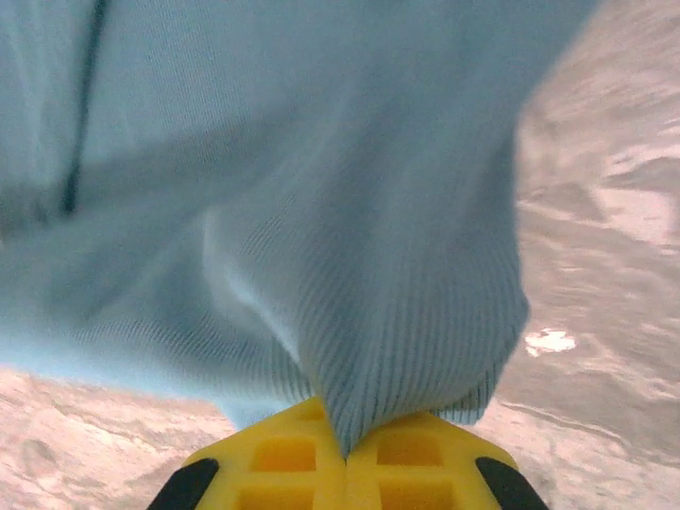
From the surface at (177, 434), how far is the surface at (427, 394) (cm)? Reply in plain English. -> The straight-line distance between the surface at (177, 434) and the surface at (427, 394) is 22.6 centimeters.
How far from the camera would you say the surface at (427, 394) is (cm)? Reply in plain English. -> The surface at (427, 394) is at a depth of 8.3 centimeters.
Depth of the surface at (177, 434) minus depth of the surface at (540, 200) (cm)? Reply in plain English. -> Relative to the camera, the surface at (177, 434) is deeper than the surface at (540, 200) by 8.3 centimeters.
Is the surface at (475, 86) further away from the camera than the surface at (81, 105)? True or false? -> False
